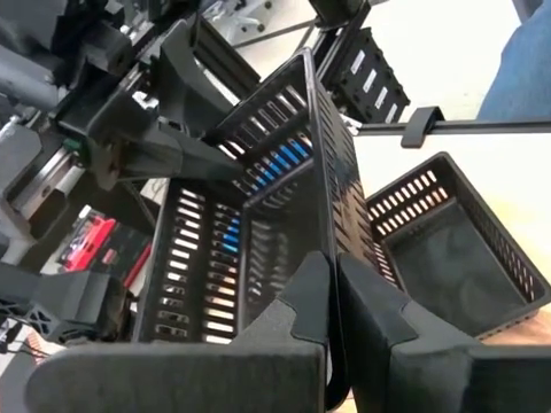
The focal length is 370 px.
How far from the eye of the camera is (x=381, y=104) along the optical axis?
677 mm

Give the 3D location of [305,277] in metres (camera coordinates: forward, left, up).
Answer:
(0.088, -0.007, -0.017)

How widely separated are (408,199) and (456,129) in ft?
0.38

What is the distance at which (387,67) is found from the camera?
67.0 centimetres

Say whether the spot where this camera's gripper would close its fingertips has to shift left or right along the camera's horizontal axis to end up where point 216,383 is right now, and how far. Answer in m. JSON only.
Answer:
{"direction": "left", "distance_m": 0.023}

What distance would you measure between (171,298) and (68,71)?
122 millimetres

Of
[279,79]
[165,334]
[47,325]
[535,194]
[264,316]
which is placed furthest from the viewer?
[47,325]

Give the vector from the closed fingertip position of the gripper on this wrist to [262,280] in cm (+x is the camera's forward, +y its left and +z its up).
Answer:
(9.1, 2.4, -1.9)

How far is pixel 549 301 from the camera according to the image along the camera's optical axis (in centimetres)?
21.6

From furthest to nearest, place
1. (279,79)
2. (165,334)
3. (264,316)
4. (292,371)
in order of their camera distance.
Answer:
1. (279,79)
2. (165,334)
3. (264,316)
4. (292,371)

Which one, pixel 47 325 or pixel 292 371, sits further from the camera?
pixel 47 325

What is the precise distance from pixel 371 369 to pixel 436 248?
0.30 m

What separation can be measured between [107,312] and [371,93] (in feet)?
1.75

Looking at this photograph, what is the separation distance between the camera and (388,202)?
0.35m

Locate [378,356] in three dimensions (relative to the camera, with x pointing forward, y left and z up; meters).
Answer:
(0.067, -0.019, -0.028)

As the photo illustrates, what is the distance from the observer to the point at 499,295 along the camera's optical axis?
281 mm

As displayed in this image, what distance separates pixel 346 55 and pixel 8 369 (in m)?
3.81

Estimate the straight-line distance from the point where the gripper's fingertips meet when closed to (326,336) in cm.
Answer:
4.7

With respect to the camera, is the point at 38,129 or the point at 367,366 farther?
the point at 38,129

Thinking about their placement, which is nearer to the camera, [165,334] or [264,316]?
[264,316]

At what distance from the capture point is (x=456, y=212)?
342 mm

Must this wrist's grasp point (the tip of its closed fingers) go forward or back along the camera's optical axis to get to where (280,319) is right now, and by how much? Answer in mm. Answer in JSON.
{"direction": "back", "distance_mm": 42}

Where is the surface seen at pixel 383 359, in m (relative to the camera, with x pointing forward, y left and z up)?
(0.064, -0.019, -0.027)

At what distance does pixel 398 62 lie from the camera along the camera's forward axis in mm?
1567

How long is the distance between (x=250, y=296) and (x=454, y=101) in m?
1.29

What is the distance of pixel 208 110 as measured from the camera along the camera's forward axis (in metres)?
0.23

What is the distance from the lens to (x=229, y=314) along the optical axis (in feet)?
0.64
